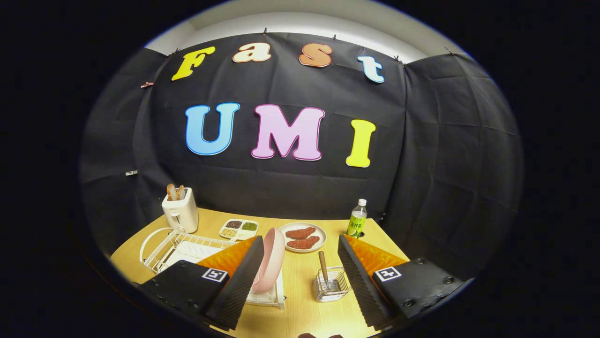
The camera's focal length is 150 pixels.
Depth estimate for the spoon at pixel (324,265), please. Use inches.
Maybe 11.9 in.

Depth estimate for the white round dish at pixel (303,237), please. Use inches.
Maybe 21.5 in.

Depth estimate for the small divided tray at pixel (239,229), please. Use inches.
Maybe 21.9 in.

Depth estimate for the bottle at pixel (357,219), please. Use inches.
Maybe 20.2 in.

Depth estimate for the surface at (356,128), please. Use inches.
Maybe 29.3 in.

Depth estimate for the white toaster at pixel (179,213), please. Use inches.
Maybe 16.9 in.

